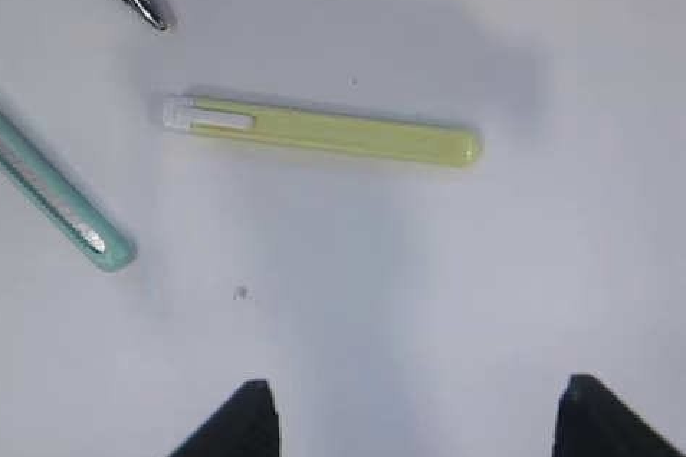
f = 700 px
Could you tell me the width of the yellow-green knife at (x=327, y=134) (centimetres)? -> 1.5 cm wide.
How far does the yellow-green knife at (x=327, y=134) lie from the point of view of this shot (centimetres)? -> The depth is 28.6 cm.
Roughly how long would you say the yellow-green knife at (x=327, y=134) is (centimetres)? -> I make the yellow-green knife at (x=327, y=134) about 12.7 cm.
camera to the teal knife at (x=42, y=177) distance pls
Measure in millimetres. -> 300 mm or so.
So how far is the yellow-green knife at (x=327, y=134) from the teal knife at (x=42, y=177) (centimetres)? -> Around 12.3 cm, point to point.
